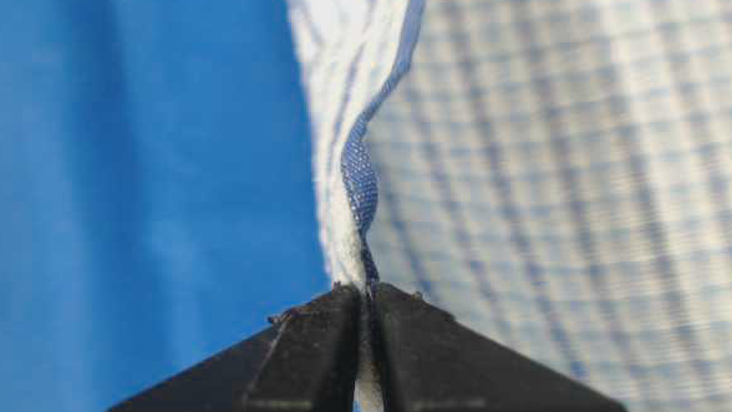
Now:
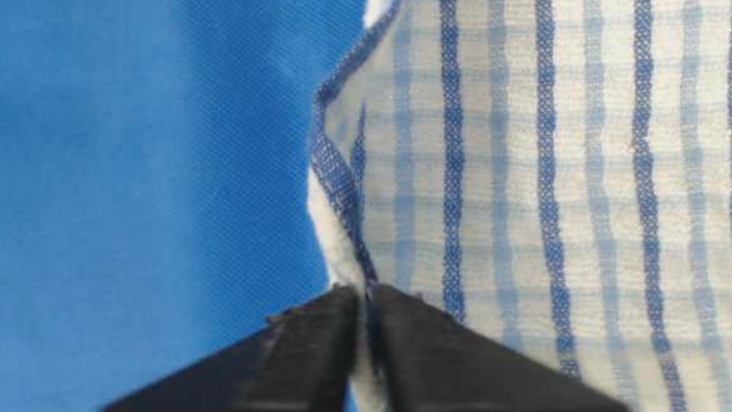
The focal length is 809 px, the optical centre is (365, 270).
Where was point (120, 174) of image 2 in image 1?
[30, 330]
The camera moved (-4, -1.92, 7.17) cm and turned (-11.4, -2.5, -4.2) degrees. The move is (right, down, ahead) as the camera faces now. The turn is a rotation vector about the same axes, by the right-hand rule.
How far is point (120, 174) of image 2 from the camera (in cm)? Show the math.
Match in image 1: (30, 330)
Lens distortion: small
Without the rotation = (30, 330) rotated by (11.4, 2.5, 4.2) degrees = (71, 146)
Shift in x = 71 − 120 = -49 px
Pixels from centre = 71 − 365 = -294 px
Depth = (focal length × move right − pixels from centre × move ahead) / shift = (809 × (-4) − (-294) × 7.17) / (-49) = (-3236 − (-2107.98)) / (-49) = -1128.02 / (-49) = 23.0 cm
